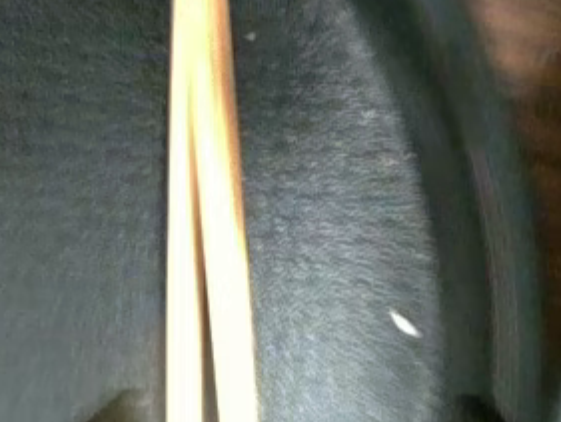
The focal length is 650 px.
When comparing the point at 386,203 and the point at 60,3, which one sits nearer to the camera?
the point at 60,3

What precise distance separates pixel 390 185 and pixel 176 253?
0.157 ft

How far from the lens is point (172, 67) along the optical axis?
12.7cm

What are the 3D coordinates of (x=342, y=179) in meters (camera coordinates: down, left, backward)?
(-0.007, -0.013, -0.139)

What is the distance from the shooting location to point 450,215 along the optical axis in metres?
0.14

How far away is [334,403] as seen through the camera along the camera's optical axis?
15.4cm

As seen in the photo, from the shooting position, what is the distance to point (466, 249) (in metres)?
0.14

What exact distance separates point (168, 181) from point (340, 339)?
0.05m

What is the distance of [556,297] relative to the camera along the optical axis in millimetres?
156

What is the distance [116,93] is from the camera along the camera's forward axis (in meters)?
0.13

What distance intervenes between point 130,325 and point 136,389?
0.61 inches

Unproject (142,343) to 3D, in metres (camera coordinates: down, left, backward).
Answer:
(0.028, 0.030, -0.141)

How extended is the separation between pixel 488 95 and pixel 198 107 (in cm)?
6.0

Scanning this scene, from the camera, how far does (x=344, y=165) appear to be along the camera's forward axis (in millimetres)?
138

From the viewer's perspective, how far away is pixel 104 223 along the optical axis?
0.13 metres

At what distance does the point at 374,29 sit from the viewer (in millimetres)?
129

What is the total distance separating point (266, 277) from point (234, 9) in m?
0.06

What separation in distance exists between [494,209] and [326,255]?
0.04 meters

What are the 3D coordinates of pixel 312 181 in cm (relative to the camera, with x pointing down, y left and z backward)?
(-0.6, -0.7, -13.8)
